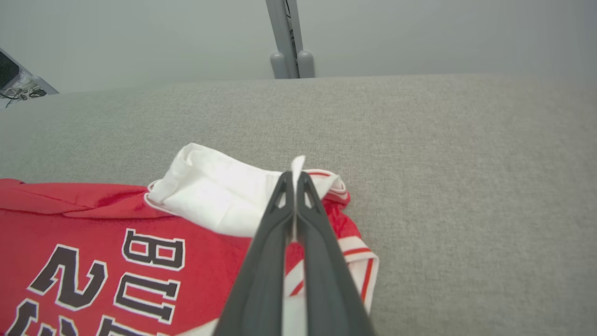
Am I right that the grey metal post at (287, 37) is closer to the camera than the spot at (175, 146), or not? no
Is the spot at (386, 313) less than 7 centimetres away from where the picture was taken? no
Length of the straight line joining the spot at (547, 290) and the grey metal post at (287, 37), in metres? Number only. 0.583
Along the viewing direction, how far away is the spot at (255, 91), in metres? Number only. 0.315
